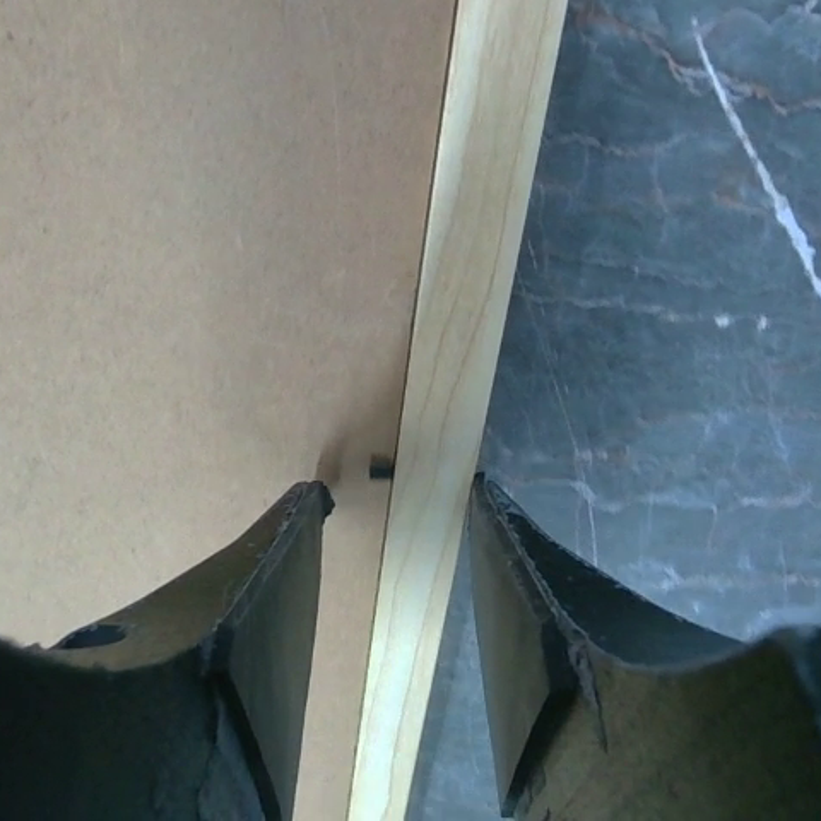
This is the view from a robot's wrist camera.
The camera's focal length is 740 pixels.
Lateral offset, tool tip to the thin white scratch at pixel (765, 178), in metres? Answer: right by 0.063 metres
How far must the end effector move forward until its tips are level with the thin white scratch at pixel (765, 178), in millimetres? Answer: around 27 millimetres
